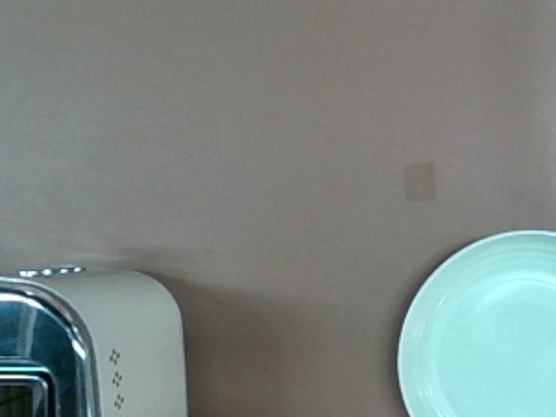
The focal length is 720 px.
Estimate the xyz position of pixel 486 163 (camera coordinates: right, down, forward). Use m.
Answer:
(0.161, -0.036, 0.542)

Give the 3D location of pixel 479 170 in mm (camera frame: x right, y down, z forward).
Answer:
(156, -30, 542)

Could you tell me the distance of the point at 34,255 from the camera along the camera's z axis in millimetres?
594

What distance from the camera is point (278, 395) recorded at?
0.559 metres

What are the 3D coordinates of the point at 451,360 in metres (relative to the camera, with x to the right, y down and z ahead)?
(0.133, 0.117, 0.531)

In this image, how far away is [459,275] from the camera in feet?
1.724

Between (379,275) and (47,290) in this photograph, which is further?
(379,275)

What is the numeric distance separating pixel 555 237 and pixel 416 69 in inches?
6.58

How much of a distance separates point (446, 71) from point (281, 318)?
0.755 feet

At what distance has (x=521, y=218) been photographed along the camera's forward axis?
1.757 feet

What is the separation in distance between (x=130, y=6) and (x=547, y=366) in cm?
42.4

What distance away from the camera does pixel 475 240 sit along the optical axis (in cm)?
54.0

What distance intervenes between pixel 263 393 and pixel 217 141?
200 millimetres

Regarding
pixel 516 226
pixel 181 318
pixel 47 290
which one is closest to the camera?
pixel 47 290

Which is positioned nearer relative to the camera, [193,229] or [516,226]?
[516,226]

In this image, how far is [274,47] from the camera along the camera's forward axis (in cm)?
57.2

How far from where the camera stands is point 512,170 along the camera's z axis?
21.20 inches

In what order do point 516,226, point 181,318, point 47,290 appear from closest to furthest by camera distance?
1. point 47,290
2. point 516,226
3. point 181,318

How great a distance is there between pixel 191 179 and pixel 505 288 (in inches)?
10.09

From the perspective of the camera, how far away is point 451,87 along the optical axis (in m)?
0.549

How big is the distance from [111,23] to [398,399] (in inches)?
14.35

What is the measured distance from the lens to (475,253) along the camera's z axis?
520 mm
